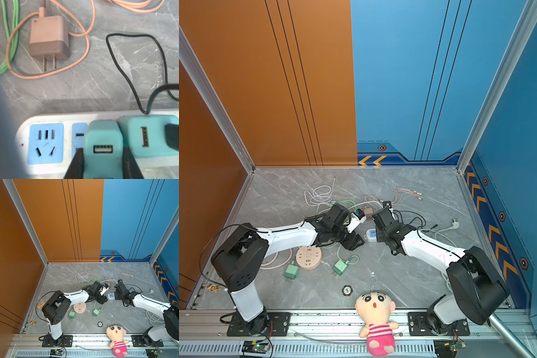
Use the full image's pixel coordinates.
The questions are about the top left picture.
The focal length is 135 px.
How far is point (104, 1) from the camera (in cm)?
20.8
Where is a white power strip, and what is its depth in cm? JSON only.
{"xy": [45, 117], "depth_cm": 14.0}
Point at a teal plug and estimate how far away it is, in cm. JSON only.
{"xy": [103, 161], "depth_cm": 8.3}
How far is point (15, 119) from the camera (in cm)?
16.3
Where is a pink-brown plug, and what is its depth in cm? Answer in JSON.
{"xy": [48, 37], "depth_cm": 15.9}
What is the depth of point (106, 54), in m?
0.188
